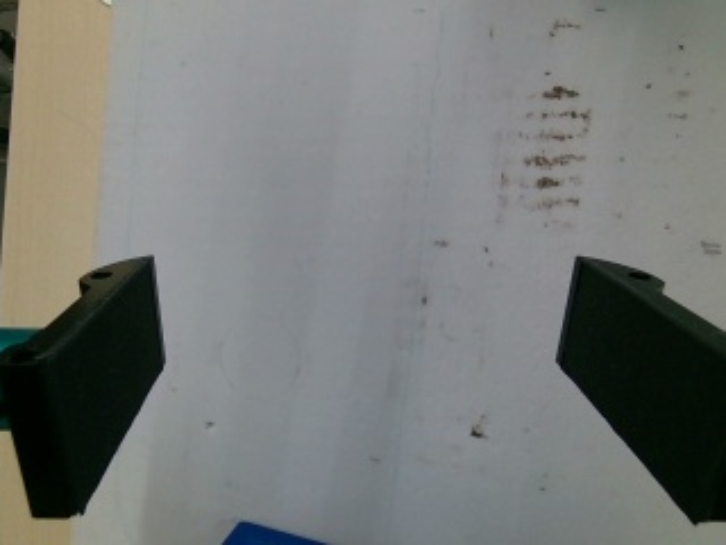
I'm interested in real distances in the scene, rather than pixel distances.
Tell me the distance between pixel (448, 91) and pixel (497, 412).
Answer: approximately 16.9cm
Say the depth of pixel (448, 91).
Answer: approximately 26.2cm
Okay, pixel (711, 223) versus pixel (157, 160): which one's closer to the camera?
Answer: pixel (711, 223)
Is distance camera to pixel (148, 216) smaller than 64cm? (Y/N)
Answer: Y
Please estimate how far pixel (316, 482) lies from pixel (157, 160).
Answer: approximately 21.3cm
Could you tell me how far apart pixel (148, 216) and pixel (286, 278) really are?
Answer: approximately 9.7cm
